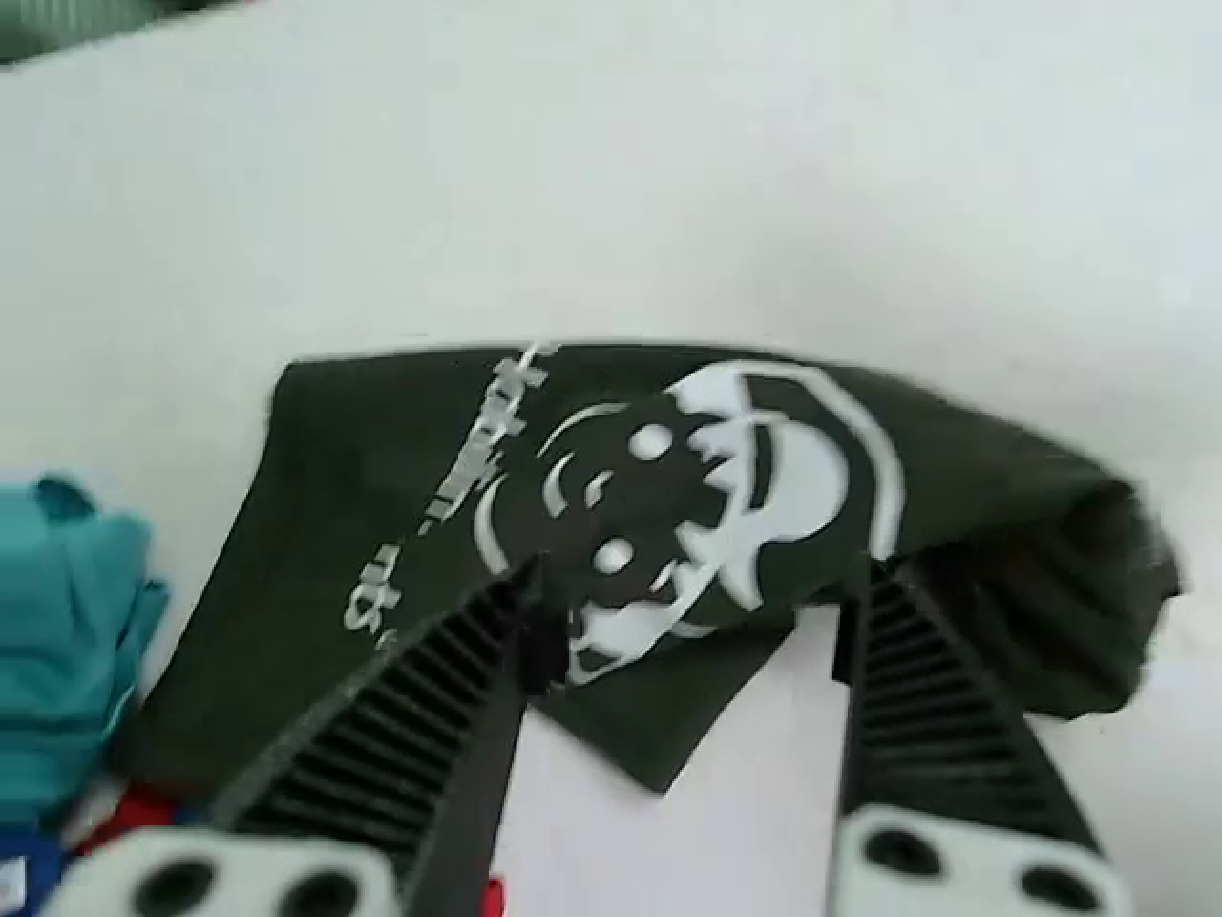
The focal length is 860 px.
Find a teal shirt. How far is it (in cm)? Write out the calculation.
Location: (67, 631)
Edge pixels: (84, 491), (84, 788)
Apparent size = 788 - 491 = 297 px
Physical size ≈ 10.9 cm
Distance = focal length * physical size / apparent size = 860 * 10.9 / 297 = 31.6 cm
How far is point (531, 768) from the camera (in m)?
0.31
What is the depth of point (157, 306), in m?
0.37
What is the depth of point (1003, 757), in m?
0.09
